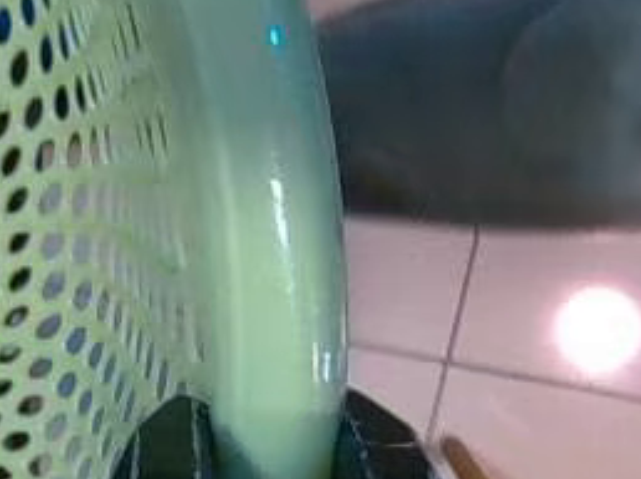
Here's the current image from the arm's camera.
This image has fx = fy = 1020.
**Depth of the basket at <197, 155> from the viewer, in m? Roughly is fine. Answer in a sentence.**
In camera coordinates, the basket at <197, 155> has a depth of 0.09 m.

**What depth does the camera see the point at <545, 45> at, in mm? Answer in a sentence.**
The point at <545, 45> appears at a camera distance of 280 mm.

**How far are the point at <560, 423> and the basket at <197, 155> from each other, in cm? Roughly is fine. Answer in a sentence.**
The direct distance between the point at <560, 423> and the basket at <197, 155> works out to 93 cm.

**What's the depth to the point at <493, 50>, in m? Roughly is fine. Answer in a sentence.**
The point at <493, 50> sits 0.29 m from the camera.

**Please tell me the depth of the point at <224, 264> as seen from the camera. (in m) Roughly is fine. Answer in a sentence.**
From the viewpoint of this photo, the point at <224, 264> is 0.09 m away.

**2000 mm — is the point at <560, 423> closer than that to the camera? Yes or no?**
yes

